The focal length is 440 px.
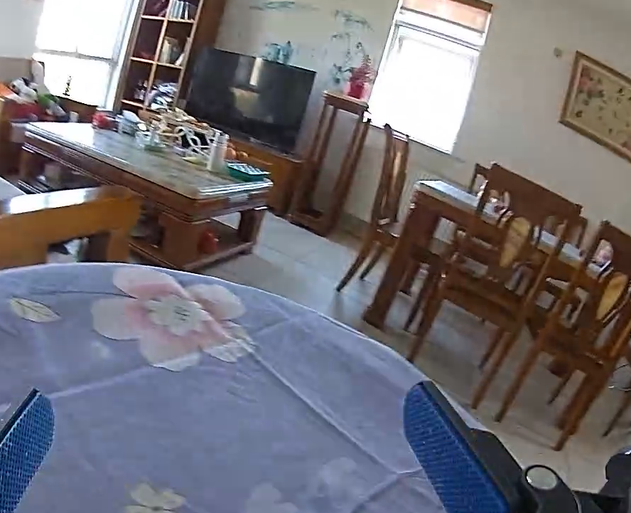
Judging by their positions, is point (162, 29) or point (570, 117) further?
point (162, 29)

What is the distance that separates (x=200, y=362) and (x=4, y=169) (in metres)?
2.85

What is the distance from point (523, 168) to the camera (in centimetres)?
336.8

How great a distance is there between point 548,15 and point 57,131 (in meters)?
3.92

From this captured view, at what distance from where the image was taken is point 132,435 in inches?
10.19

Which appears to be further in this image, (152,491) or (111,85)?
(111,85)

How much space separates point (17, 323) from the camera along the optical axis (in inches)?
11.89

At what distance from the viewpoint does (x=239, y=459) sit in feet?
0.91

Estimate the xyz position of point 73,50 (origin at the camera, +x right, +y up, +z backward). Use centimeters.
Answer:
(-220.2, 202.0, -338.2)

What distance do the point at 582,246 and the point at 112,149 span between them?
3587 mm

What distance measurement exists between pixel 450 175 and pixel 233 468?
3.65 metres

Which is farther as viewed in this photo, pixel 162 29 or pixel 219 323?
pixel 162 29

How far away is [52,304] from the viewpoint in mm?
345

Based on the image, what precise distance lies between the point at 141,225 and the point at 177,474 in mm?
2107

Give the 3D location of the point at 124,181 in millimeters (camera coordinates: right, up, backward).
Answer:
(-922, 375, -1983)

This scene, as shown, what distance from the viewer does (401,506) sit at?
281mm

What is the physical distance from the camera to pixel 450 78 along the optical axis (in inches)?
136.23

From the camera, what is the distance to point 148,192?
193.7 centimetres

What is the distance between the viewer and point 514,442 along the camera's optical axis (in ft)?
5.61

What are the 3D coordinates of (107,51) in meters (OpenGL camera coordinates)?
(-2.042, 2.159, -3.802)

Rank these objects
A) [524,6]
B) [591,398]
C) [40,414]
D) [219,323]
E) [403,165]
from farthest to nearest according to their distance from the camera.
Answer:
[524,6] > [403,165] > [591,398] > [219,323] > [40,414]

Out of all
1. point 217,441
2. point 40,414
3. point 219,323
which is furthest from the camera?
point 219,323

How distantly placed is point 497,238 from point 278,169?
216.0 centimetres
